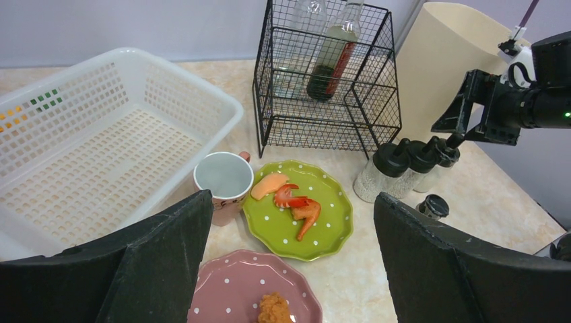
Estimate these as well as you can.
If this photo were mirrored by mistake, on which side of the mug would the black cap at (391, 161) appear, right or left? Answer in JSON.
Answer:
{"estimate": "left"}
Were the mug moved across to the gripper's other side, would it appear left of the gripper in the image? Answer in JSON.
Answer:
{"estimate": "no"}
Would the black cap at (391, 161) get closer to the centre if the camera's view shifted right? Answer in JSON.
Answer:
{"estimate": "yes"}
